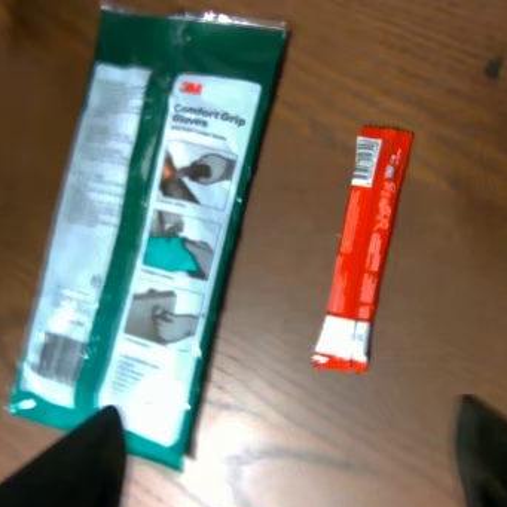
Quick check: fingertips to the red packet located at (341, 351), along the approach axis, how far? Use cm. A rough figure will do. Roughly 19 cm.
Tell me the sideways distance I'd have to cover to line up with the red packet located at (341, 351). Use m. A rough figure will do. 0.04 m right.
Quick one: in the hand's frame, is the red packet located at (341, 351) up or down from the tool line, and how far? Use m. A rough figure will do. 0.11 m down.
